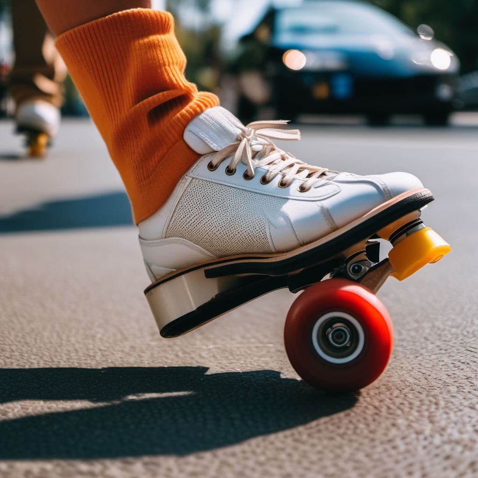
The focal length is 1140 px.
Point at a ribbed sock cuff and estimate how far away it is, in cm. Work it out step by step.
Position in the image: (137, 99)
Endpoints: (112, 14), (165, 199)
Size in the image = sqrt((165 - 112)^2 + (199 - 14)^2) = 192 px
True size ≈ 18.1 cm
Depth = focal length * true size / size in the image = 1140 * 18.1 / 192 = 107.5 cm
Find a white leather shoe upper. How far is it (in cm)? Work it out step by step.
Position in the image: (251, 200)
Endpoints: (138, 225), (418, 179)
Size in the image = sqrt((418 - 138)^2 + (225 - 179)^2) = 284 px
True size ≈ 25.9 cm
Depth = focal length * true size / size in the image = 1140 * 25.9 / 284 = 104.0 cm
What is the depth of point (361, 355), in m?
0.944
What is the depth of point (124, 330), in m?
1.214
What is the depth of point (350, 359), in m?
0.948
